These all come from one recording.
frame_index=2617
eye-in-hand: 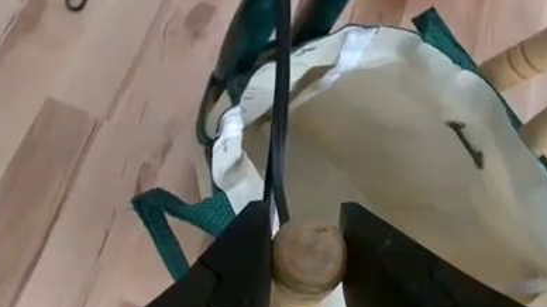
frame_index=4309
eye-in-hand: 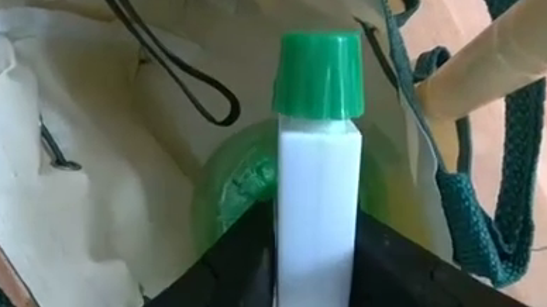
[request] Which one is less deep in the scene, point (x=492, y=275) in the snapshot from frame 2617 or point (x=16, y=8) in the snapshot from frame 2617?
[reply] Point (x=492, y=275) in the snapshot from frame 2617
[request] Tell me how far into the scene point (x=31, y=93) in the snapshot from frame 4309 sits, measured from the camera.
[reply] 16.2 cm
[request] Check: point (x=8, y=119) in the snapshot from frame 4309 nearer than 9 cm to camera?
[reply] No
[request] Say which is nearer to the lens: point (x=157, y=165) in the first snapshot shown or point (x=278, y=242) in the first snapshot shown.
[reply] Point (x=278, y=242) in the first snapshot shown
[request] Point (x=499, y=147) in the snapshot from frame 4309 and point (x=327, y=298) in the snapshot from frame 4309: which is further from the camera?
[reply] Point (x=499, y=147) in the snapshot from frame 4309
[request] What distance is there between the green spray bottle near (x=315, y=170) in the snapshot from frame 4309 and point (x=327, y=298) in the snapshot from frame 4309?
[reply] 2.5 cm
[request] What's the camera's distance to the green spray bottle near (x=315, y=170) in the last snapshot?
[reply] 7.9 cm
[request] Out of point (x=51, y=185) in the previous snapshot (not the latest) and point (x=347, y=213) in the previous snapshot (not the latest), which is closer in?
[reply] Point (x=347, y=213) in the previous snapshot (not the latest)
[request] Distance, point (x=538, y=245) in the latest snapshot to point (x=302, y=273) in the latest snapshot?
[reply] 23.4 cm
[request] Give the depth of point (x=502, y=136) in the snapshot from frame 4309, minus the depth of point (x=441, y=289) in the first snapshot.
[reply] 19.0 cm
